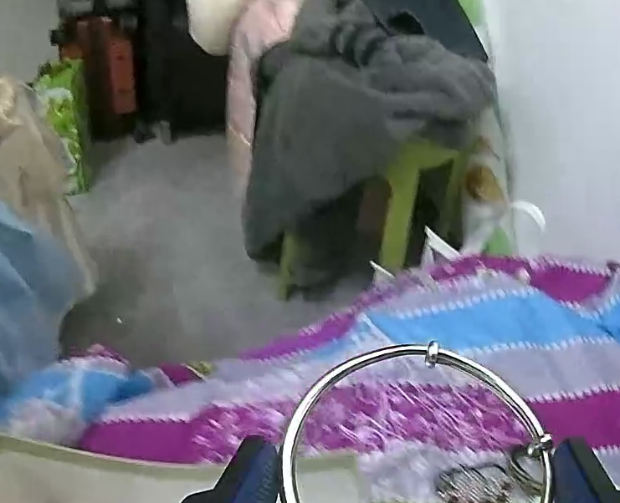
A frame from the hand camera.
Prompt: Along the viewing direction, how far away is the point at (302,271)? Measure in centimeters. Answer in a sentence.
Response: The point at (302,271) sits 103.9 centimeters from the camera.

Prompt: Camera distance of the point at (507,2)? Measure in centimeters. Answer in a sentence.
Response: From the lens, the point at (507,2) is about 85.8 centimeters away.

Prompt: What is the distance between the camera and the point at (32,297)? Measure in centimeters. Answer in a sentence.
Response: The point at (32,297) has a depth from the camera of 55.0 centimeters.

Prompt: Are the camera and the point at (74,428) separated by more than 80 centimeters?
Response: no

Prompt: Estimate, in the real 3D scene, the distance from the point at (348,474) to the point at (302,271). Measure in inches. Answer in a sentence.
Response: In the real scene, the point at (348,474) and the point at (302,271) are separated by 30.7 inches, point to point.

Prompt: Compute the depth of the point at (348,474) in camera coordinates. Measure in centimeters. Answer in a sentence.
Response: The point at (348,474) appears at a camera distance of 26.5 centimeters.

